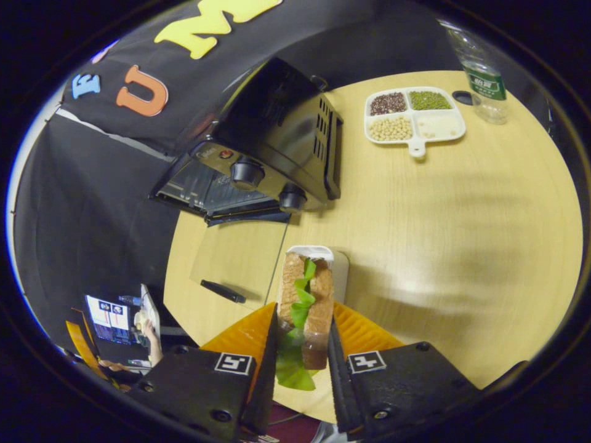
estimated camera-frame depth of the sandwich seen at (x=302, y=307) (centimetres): 11.1
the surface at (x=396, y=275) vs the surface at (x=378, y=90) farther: surface at (x=378, y=90)
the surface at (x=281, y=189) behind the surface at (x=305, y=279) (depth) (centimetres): 10.5
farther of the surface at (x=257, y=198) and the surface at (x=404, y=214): surface at (x=257, y=198)
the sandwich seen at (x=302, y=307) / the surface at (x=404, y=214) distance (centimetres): 18.0
